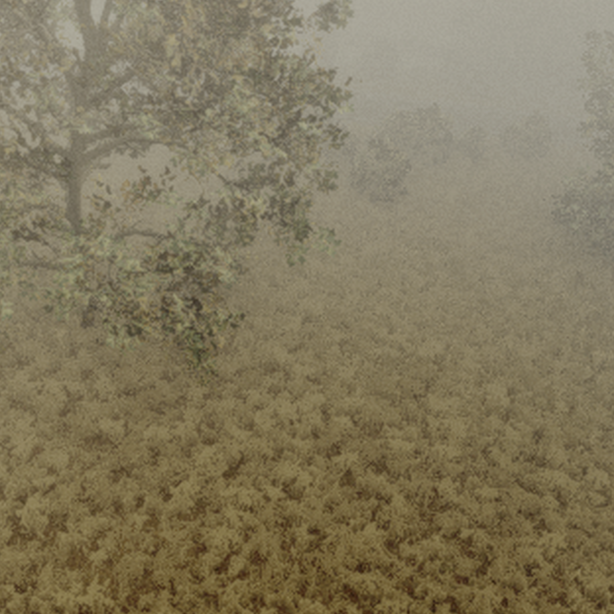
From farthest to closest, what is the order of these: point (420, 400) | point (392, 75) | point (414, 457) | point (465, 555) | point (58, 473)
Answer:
point (392, 75), point (420, 400), point (414, 457), point (58, 473), point (465, 555)

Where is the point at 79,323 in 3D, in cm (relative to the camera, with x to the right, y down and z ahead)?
(-597, 48, 1699)

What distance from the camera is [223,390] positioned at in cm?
1591

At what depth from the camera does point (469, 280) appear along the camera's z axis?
23.0m

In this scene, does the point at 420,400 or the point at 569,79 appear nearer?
the point at 420,400

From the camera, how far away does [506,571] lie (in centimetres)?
1201

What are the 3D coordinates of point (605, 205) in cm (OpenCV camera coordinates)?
(1321, -443, 2741)

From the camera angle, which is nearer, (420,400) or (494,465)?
(494,465)

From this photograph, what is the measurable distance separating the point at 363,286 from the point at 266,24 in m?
10.6

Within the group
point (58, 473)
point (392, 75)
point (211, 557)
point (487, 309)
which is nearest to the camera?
point (211, 557)

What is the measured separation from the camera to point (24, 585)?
10.7 m

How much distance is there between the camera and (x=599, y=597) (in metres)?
12.1

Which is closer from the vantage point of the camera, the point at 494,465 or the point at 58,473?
the point at 58,473

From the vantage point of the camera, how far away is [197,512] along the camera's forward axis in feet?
41.5

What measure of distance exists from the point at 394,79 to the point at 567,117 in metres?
16.4

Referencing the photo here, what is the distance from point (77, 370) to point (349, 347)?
7413 mm

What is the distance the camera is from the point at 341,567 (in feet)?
37.5

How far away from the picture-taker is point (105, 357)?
1592cm

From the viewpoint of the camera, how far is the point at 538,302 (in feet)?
74.2

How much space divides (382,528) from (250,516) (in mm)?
2814
